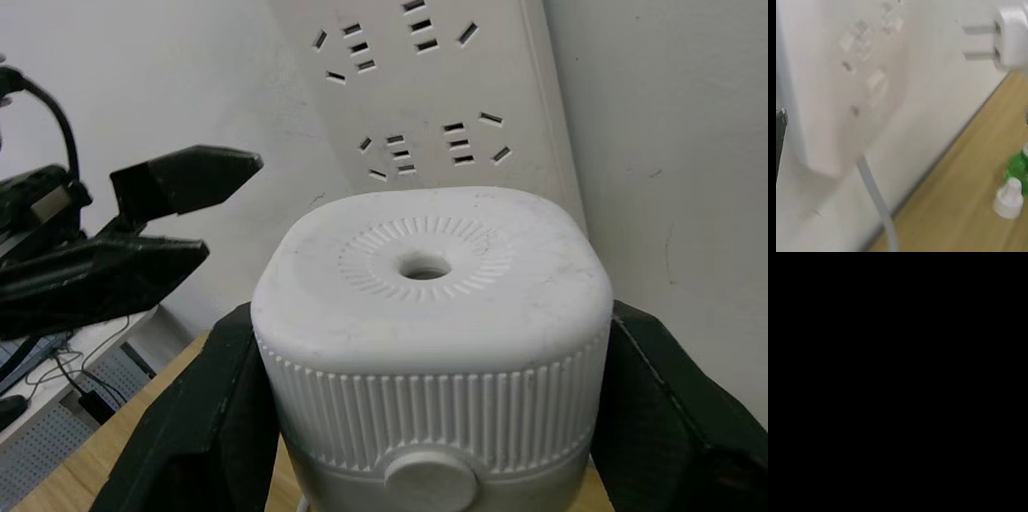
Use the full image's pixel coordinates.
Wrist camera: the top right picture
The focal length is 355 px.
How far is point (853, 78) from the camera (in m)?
0.166
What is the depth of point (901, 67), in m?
0.209
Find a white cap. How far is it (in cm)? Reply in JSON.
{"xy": [1008, 199], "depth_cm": 34.1}
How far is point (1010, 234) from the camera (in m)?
0.331
